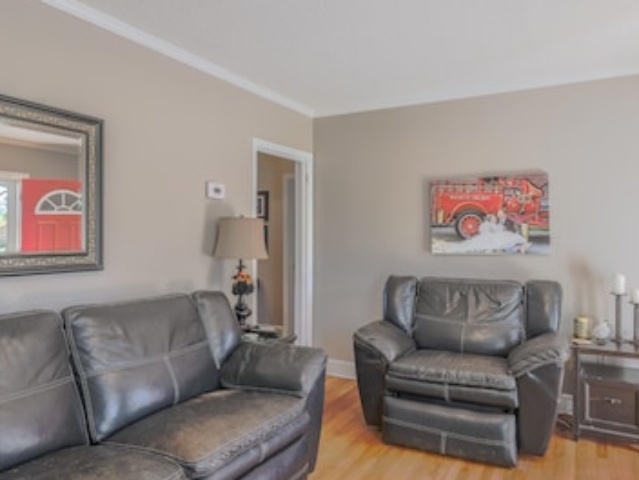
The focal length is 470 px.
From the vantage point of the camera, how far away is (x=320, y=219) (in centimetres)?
449

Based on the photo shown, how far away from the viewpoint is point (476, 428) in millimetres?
2700

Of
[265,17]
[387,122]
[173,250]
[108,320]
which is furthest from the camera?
[387,122]

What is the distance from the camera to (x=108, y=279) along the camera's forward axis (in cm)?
268

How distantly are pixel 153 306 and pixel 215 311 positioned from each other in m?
0.39

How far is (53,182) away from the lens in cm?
239

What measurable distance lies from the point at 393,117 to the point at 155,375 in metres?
2.96

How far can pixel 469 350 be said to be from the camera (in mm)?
3241

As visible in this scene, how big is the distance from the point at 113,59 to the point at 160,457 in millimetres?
2152

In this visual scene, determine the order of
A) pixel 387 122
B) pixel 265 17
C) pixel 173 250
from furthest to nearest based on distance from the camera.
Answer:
pixel 387 122
pixel 173 250
pixel 265 17

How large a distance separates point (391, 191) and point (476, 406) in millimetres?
2000

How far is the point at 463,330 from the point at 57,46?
119 inches

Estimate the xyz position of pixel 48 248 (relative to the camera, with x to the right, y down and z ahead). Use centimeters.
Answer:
(-135, 4, 236)

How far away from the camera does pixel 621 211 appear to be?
3273 mm

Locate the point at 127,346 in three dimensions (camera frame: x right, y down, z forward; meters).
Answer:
(-0.89, 0.49, 2.20)

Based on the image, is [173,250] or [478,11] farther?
[173,250]

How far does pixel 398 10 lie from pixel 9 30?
1.92m

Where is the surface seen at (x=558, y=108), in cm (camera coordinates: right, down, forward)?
(181, -100, 348)

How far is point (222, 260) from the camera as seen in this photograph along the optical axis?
11.4 ft

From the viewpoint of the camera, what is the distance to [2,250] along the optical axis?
2.19 metres

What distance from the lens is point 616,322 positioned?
123 inches

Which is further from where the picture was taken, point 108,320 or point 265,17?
point 265,17

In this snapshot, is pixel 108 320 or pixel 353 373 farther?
pixel 353 373
